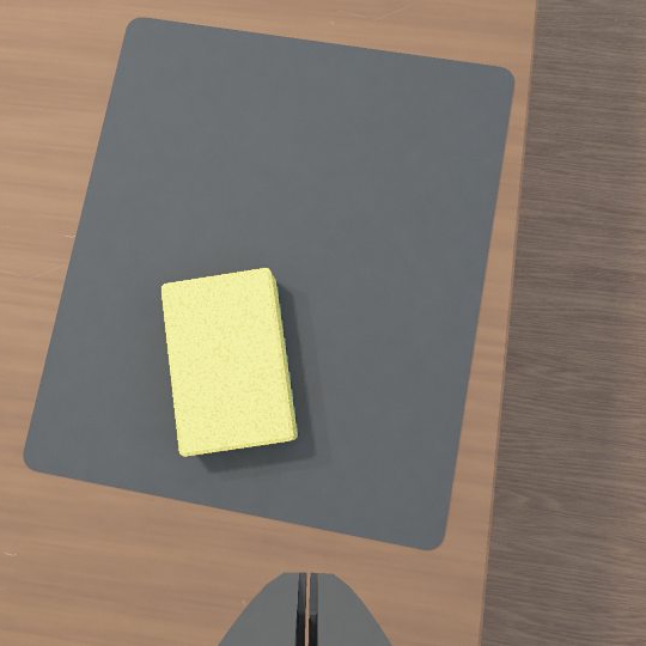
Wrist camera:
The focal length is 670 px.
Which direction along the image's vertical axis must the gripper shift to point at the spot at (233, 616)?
Down
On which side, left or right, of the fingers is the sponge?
Left
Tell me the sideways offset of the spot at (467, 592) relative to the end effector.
3.5 inches right
